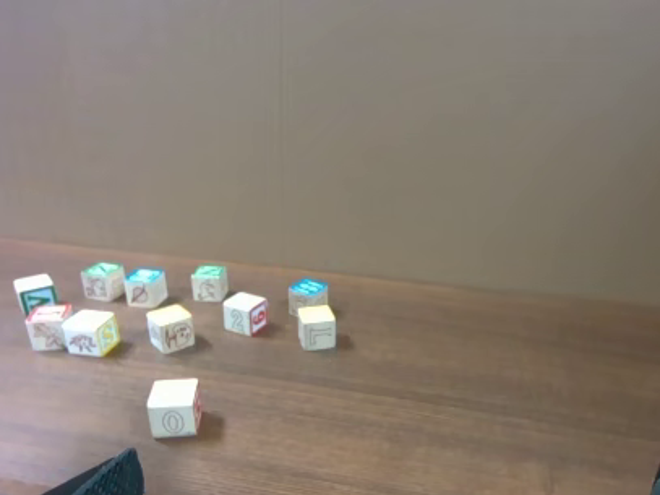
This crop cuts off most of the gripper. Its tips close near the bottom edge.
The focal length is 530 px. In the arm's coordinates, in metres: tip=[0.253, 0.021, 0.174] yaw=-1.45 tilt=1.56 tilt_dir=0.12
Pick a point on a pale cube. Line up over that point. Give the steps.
Pale cube: at (172, 404)
Going straight down, the gripper lands: below the image
Error right in the image ≈ -0.146 m
Error up in the image ≈ 0.219 m
Image right, in the arm's axes = (cos(yaw), sin(yaw)) = (cos(-1.45), sin(-1.45)) = (0.121, -0.993)
Image up, in the arm's axes = (-sin(yaw), cos(yaw)) = (0.993, 0.121)
Move = error right · image right + error up · image up = -0.146 · (0.121, -0.993) + 0.219 · (0.993, 0.121) = (0.200, 0.171) m
Target = tip + move = (0.253, 0.021) + (0.200, 0.171) = (0.453, 0.192) m
Distance to move = √(0.200² + 0.171²) = 0.263 m
Lined up before moving (within 0.02 m)? 0.263 ≥ 0.02, so no
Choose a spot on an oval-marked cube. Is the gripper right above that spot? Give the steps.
Oval-marked cube: at (90, 333)
Going straight down, the gripper lands: below the image
Error right in the image ≈ -0.254 m
Error up in the image ≈ 0.315 m
Image right, in the arm's axes = (cos(yaw), sin(yaw)) = (cos(-1.45), sin(-1.45)) = (0.121, -0.993)
Image up, in the arm's axes = (-sin(yaw), cos(yaw)) = (0.993, 0.121)
Move = error right · image right + error up · image up = -0.254 · (0.121, -0.993) + 0.315 · (0.993, 0.121) = (0.282, 0.290) m
Target = tip + move = (0.253, 0.021) + (0.282, 0.290) = (0.535, 0.311) m
Distance to move = √(0.282² + 0.290²) = 0.405 m
Lined up (within 0.02 m)? 0.405 ≥ 0.02, so no
